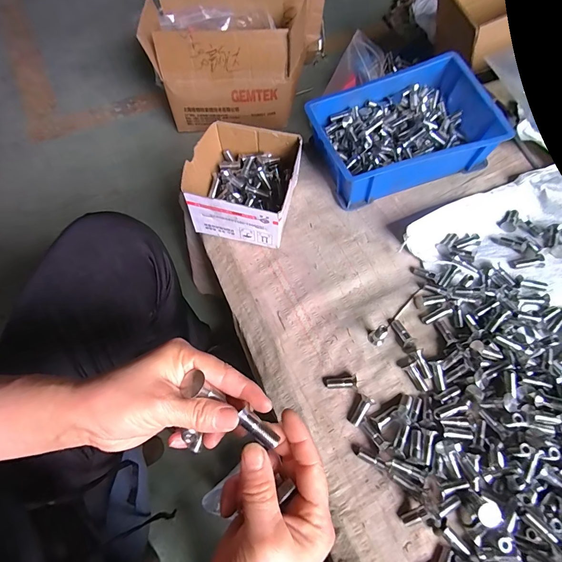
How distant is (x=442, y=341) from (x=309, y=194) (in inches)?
11.54

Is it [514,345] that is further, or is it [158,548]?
[158,548]

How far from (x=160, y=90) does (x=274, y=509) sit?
130.1 cm

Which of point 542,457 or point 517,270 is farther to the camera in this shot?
point 517,270

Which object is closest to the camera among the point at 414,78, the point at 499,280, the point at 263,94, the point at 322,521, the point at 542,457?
the point at 322,521

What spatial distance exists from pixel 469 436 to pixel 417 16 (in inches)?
60.55

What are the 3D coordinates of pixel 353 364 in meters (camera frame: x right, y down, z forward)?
(0.089, 0.102, 0.419)

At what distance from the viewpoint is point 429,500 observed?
0.35 m

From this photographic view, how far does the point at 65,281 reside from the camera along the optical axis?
35.6 cm

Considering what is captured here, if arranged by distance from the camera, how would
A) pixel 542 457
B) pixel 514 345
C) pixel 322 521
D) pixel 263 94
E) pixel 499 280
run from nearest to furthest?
pixel 322 521 → pixel 542 457 → pixel 514 345 → pixel 499 280 → pixel 263 94

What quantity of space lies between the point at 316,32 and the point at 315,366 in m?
1.15

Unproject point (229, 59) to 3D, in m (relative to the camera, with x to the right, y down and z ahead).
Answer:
(-0.137, -0.587, 0.908)

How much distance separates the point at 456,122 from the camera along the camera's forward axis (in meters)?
0.56

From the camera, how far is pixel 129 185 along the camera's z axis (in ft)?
3.33

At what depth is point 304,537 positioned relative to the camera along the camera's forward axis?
0.21 meters

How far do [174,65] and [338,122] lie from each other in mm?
595

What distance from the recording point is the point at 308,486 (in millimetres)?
227

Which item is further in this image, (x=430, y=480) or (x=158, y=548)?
(x=158, y=548)

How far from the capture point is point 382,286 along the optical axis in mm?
476

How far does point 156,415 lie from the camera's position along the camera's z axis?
218 mm

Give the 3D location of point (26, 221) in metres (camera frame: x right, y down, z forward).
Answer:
(-0.692, -0.163, 0.930)

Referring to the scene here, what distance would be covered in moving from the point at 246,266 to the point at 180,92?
734 mm

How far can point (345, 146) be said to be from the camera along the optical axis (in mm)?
546
